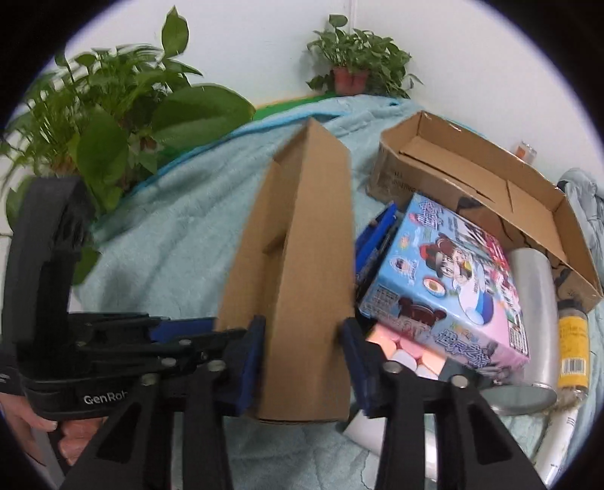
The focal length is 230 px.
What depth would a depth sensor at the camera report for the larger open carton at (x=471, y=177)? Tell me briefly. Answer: That's 376 mm.
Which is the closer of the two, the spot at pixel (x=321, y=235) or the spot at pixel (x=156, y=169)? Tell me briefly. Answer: Closer: the spot at pixel (x=321, y=235)
